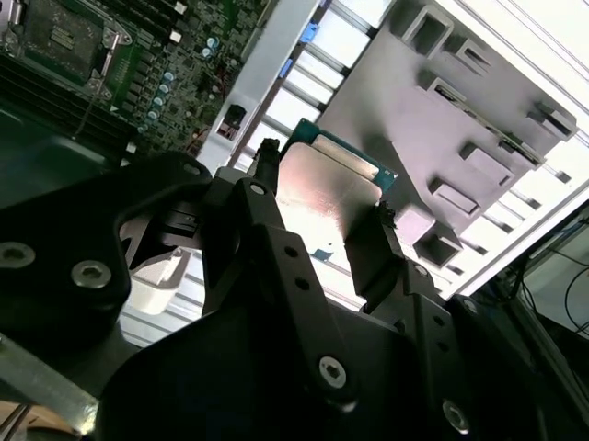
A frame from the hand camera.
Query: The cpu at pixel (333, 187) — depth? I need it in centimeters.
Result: 14.1 centimeters
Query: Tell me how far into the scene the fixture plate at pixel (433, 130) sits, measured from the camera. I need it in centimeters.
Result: 36.4 centimeters
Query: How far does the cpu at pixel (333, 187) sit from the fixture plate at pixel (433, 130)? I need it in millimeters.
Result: 266 millimeters
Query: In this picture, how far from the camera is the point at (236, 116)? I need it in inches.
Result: 7.7 inches
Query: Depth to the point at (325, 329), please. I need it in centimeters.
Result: 7.0 centimeters
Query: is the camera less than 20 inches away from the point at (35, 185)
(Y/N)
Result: Y
